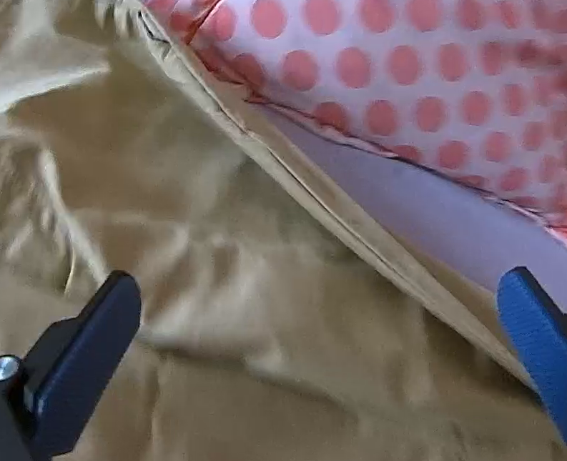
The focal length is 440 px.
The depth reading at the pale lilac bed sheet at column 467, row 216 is 14.0 inches.
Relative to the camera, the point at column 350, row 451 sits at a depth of 7.8 inches.
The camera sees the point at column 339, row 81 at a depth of 12.0 inches.
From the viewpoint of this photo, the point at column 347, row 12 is 11.2 inches away.
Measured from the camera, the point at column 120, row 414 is 6.2 inches away.
